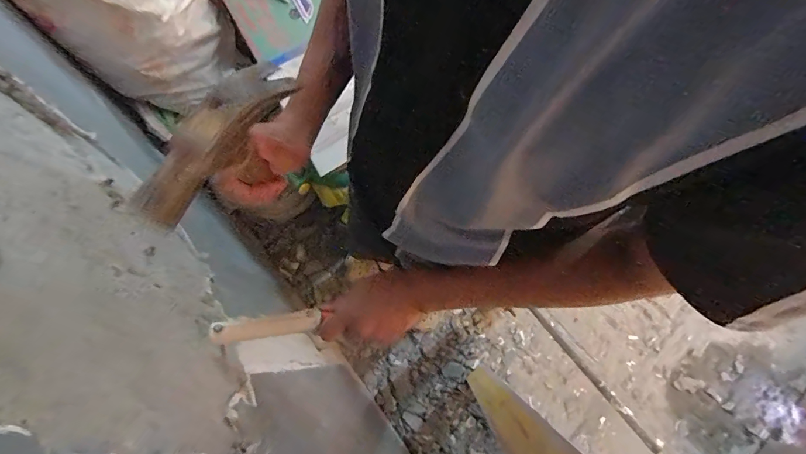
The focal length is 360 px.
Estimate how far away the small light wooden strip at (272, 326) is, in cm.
44.2
